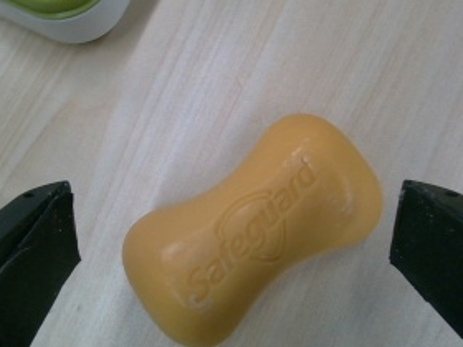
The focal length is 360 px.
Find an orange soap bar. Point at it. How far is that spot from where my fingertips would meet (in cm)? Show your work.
Where the fingertips would meet: pixel (229, 197), depth ≈ 11.4 cm
Orange soap bar: pixel (295, 205), depth ≈ 12.0 cm
Ahead = object depth − fingertip depth = 12.0 − 11.4 = 0.6 cm
Right of the fingertips ≈ 2.3 cm
Down from the fingertips ≈ 0.3 cm
Distance = √(ahead² + right² + down²) = √(0.6² + 2.3² + 0.3²) = 2.4 cm
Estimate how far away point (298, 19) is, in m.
0.158
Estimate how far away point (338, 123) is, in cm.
15.1
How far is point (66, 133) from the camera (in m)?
0.158
